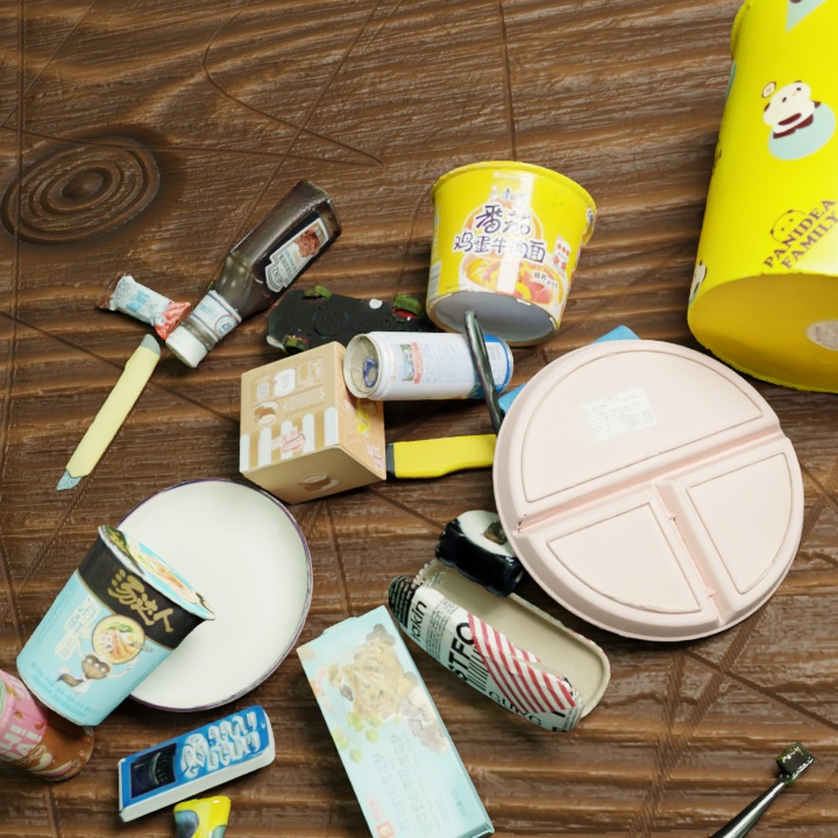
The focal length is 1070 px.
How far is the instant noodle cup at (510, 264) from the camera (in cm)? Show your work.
Endpoints: (512, 161), (512, 346)
Actual size ≈ 15.3 cm
Apparent size = 346 - 161 = 185 px
Distance = focal length · actual size / apparent size = 1070 · 15.3 / 185 = 88.5 cm
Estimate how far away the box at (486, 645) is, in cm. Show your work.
Endpoints: (393, 579), (596, 704)
Actual size ≈ 17.3 cm
Apparent size = √((596 - 393)² + (704 - 579)²) = 238 px
Distance = focal length · actual size / apparent size = 1070 · 17.3 / 238 = 77.8 cm
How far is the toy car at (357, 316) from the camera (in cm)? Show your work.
Endpoints: (266, 328), (422, 305)
Actual size ≈ 13.8 cm
Apparent size = √((422 - 266)² + (328 - 305)²) = 158 px
Distance = focal length · actual size / apparent size = 1070 · 13.8 / 158 = 93.5 cm
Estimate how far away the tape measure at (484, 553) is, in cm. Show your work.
Endpoints: (445, 526), (524, 572)
Actual size ≈ 6.8 cm
Apparent size = √((524 - 445)² + (572 - 526)²) = 91 px
Distance = focal length · actual size / apparent size = 1070 · 6.8 / 91 = 80.0 cm
